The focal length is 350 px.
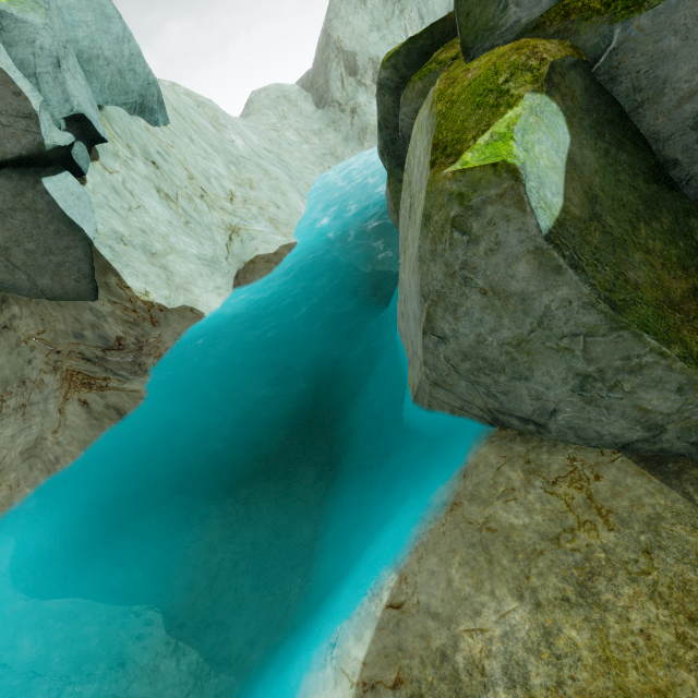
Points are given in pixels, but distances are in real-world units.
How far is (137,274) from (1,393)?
674 centimetres

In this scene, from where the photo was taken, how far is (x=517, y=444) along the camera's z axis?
6684 millimetres

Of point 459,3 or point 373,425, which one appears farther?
point 373,425

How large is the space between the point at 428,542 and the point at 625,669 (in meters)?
2.75

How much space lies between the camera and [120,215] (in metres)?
16.2

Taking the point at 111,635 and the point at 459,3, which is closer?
the point at 459,3

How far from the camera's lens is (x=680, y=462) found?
5.48m

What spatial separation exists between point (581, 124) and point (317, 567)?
11.9 metres

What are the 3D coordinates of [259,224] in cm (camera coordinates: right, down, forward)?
(-525, -729, 2038)

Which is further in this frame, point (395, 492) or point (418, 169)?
point (395, 492)

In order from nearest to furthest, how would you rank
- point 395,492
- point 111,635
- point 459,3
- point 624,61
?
point 624,61, point 459,3, point 395,492, point 111,635

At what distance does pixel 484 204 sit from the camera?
15.2 feet

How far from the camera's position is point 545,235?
457cm

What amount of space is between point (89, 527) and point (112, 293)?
9233 mm

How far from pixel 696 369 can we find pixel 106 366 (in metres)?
16.8

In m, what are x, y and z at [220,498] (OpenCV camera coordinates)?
(-5.09, 5.96, 13.88)

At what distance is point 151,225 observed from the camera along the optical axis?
55.6ft

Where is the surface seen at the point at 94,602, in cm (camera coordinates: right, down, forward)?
(-788, 784, 1080)

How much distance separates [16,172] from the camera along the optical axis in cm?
1268

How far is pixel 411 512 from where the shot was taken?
7.05 meters

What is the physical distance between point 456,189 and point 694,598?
605cm

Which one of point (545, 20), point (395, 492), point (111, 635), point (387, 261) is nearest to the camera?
point (545, 20)

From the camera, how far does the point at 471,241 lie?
196 inches
